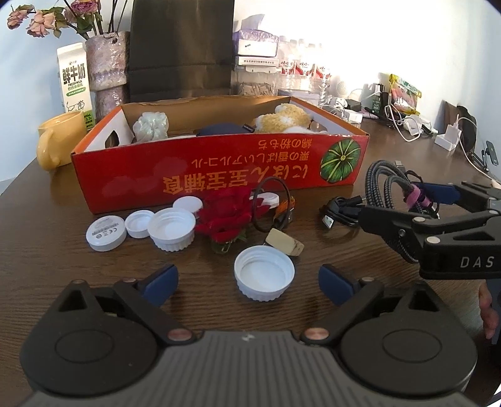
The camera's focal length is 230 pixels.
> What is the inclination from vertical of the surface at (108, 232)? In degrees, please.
88
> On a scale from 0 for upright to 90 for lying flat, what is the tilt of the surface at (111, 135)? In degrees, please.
13
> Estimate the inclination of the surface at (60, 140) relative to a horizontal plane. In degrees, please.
89
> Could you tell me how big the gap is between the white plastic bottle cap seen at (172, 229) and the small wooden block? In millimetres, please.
57
